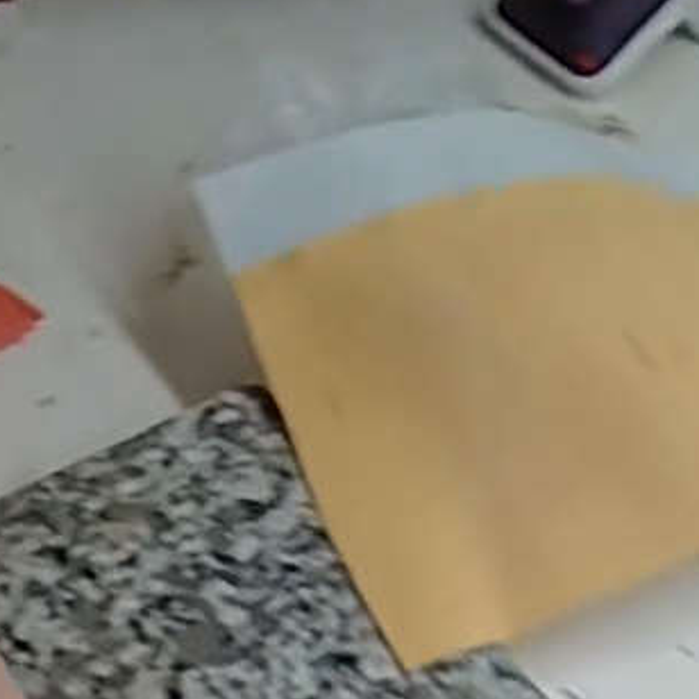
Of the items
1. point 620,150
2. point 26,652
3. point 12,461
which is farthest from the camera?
point 620,150

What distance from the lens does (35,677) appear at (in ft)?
1.20

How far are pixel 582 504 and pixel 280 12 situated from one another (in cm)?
36.4

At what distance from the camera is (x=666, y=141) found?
0.62 metres

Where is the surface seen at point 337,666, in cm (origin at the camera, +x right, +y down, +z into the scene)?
(-0.4, 9.0, 37.5)

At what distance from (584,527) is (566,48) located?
29.2 cm

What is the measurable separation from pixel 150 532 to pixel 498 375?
12.0cm

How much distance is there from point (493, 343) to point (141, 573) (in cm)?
13.3

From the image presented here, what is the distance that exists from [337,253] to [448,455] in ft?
0.28

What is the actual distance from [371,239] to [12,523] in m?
0.15

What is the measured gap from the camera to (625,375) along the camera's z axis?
0.44m

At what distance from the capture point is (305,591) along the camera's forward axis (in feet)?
1.28

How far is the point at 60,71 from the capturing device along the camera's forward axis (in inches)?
25.82

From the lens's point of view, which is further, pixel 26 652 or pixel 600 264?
pixel 600 264

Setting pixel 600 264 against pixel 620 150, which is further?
pixel 620 150

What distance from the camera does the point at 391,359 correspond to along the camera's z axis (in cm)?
42.8

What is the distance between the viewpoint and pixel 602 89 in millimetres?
614

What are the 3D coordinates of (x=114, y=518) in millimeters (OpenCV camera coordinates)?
(-72, 52, 405)

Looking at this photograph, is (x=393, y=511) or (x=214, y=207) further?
(x=214, y=207)

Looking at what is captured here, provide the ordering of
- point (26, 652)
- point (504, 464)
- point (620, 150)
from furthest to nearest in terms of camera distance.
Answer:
point (620, 150) → point (504, 464) → point (26, 652)

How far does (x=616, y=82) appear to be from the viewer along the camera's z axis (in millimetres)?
617

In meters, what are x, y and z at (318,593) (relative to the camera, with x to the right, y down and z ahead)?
(-0.009, 0.072, 0.391)

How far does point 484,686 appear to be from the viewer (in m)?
0.37
